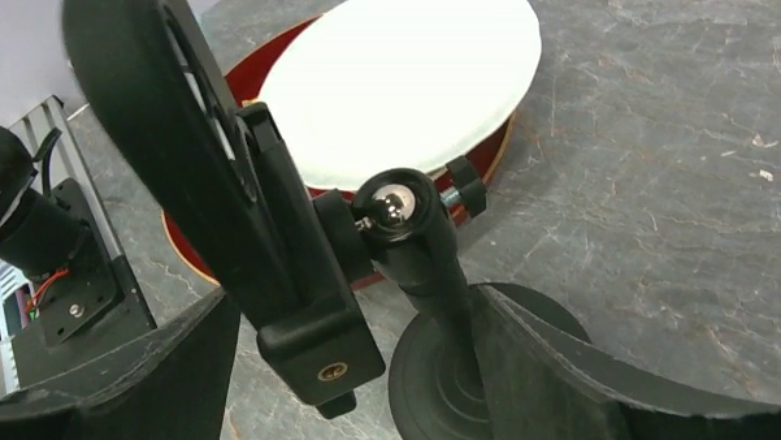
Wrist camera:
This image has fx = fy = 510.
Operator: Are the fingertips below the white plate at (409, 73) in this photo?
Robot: yes
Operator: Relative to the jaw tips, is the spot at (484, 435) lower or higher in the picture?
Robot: lower
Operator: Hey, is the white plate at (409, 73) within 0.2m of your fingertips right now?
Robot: no
